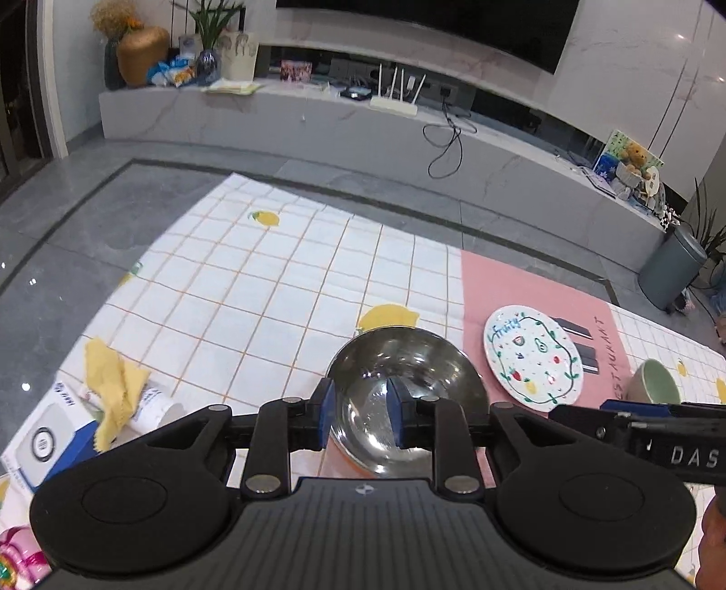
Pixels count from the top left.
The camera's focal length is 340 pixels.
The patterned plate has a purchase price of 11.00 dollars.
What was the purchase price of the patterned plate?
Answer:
11.00 dollars
What's the range from the camera to the yellow rag at (111, 386)?
Answer:
21.8 cm
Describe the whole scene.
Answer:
A shiny metal bowl sits on a table covered with a checked cloth, with a patterned plate and a pink area nearby and a yellow rag off to the left. Black gripper parts fill the bottom of the view. Behind the table are a grey tiled floor and a long low ledge holding plants, a router and other odds and ends.
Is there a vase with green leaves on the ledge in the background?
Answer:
Yes, there is.
Looking at this photo, is the checked lemon cloth at (254, 291) or the pink mat at (536, 291) farther from where the picture was taken?
Answer:
The pink mat
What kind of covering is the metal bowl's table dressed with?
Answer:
A white checked tablecloth with lemons
